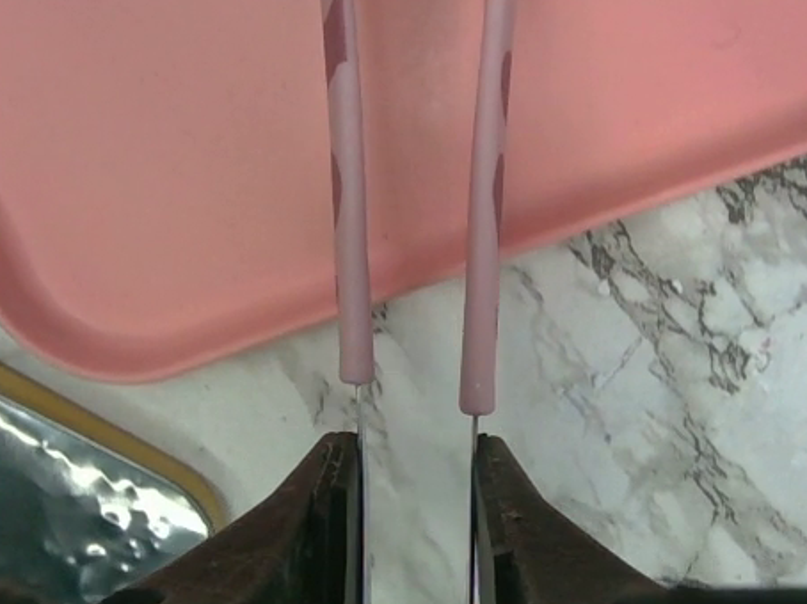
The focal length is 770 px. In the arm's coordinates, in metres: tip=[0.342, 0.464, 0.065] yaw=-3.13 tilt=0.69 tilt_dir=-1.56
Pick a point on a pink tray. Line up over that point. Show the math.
Pink tray: pixel (89, 48)
Where the gripper would land: (427, 394)
Gap right in the picture ≈ -0.074 m
Gap up in the picture ≈ 0.083 m
Picture right, in the arm's axes = (cos(yaw), sin(yaw)) = (cos(-3.13), sin(-3.13)) = (-1.000, -0.012)
Picture up, in the arm's axes = (-sin(yaw), cos(yaw)) = (0.012, -1.000)
Move = gap right × picture right + gap up × picture up = -0.074 × (-1.000, -0.012) + 0.083 × (0.012, -1.000) = (0.075, -0.082) m
Target = tip + move = (0.342, 0.464) + (0.075, -0.082) = (0.417, 0.382) m
Distance to move = √(0.075² + (-0.082)²) = 0.111 m
Already lined up (within 0.02 m)? 0.111 ≥ 0.02, so no
